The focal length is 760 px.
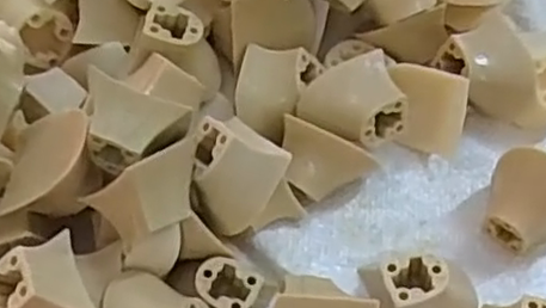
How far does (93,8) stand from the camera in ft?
1.208

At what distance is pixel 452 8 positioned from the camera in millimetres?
386

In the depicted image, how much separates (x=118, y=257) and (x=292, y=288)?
7.1 cm

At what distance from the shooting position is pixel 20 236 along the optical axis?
0.295 metres

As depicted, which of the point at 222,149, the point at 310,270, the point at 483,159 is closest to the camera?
the point at 222,149

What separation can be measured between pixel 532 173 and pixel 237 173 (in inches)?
4.99

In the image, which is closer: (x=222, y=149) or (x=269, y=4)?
(x=222, y=149)

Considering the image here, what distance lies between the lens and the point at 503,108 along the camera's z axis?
36.8cm

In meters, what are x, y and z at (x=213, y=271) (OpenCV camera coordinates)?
(-0.025, 0.048, 0.310)

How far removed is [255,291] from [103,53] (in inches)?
5.40

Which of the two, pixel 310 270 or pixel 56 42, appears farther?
pixel 56 42

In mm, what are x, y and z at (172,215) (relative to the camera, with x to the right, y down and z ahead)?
(-38, 24, 290)

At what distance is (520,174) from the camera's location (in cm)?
33.2

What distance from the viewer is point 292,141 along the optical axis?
1.134 ft

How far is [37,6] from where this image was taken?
372 mm

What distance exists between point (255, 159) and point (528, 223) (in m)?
0.121

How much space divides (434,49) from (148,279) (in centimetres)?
18.6

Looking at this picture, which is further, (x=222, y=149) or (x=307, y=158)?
(x=307, y=158)

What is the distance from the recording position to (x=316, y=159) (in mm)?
347

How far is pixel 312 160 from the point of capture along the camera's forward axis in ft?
1.138

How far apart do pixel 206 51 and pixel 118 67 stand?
0.136 feet

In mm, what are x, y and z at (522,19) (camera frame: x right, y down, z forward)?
(135, -73, 423)

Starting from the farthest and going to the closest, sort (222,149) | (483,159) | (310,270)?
1. (483,159)
2. (310,270)
3. (222,149)
